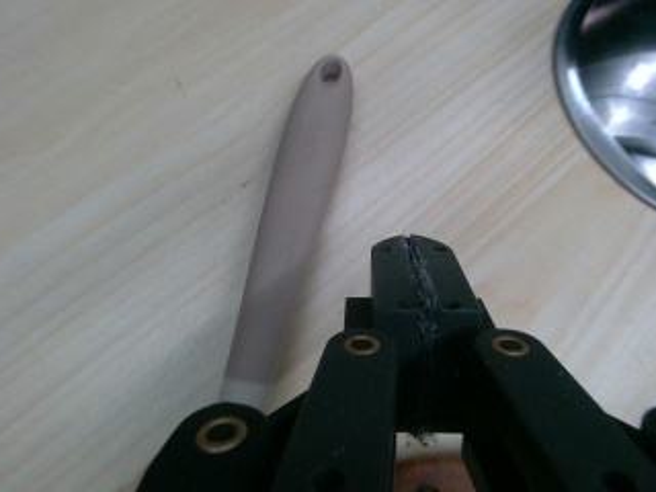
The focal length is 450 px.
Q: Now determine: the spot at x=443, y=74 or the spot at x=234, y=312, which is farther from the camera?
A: The spot at x=443, y=74.
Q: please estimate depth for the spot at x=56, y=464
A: ~13.8 cm.
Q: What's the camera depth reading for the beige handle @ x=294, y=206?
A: ~15.3 cm.
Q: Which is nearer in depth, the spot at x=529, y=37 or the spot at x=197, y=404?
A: The spot at x=197, y=404.
